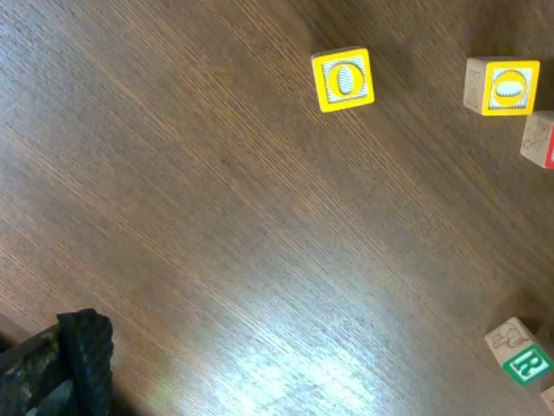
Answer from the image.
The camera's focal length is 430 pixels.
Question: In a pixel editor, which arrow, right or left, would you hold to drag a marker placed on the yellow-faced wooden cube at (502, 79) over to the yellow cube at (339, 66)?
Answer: Left

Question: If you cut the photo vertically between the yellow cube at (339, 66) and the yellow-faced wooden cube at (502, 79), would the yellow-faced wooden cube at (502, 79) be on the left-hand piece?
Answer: No

